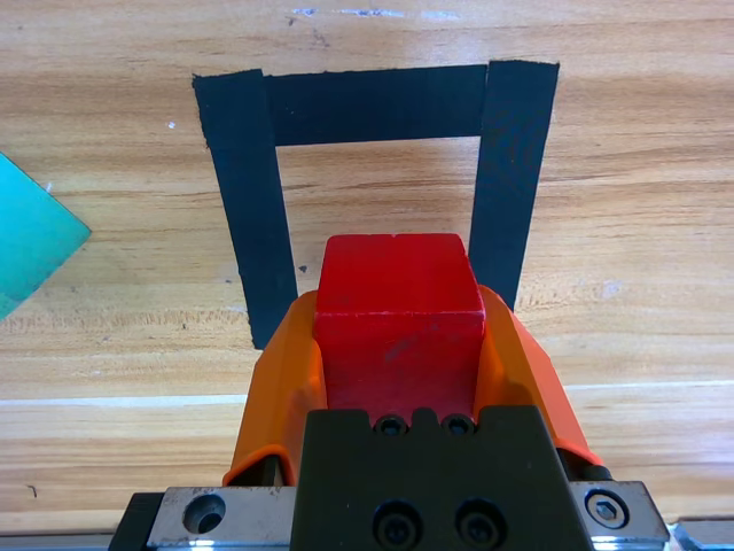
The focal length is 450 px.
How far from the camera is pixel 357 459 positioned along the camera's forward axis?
0.070 m

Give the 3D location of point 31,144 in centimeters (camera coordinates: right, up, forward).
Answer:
(-10.2, 4.1, 13.7)

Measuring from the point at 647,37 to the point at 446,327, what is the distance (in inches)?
3.82

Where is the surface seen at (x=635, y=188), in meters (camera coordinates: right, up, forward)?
(0.088, 0.029, 0.145)

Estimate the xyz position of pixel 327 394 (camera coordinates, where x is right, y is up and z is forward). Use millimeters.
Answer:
(-10, -30, 117)

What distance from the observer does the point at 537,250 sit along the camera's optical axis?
0.158m

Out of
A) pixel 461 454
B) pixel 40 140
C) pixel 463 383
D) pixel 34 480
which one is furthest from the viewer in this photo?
pixel 34 480

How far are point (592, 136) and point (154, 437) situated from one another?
223 millimetres

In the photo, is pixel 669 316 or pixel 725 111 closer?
pixel 725 111

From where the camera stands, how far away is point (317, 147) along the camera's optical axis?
137mm

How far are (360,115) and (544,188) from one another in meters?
0.063

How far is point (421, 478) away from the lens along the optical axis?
0.219 ft

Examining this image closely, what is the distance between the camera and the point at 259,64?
12.4 centimetres

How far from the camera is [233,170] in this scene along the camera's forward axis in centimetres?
14.2

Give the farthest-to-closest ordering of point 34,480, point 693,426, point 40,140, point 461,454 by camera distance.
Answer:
point 34,480, point 693,426, point 40,140, point 461,454

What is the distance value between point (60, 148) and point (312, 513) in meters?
0.136

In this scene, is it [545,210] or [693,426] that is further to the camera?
[693,426]

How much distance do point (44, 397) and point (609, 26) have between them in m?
0.255

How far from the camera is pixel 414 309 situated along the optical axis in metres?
0.104

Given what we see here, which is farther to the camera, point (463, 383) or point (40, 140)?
point (40, 140)

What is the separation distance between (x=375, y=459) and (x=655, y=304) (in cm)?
15.1

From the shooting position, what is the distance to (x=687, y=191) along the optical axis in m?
0.146

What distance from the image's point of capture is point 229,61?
12.4 centimetres
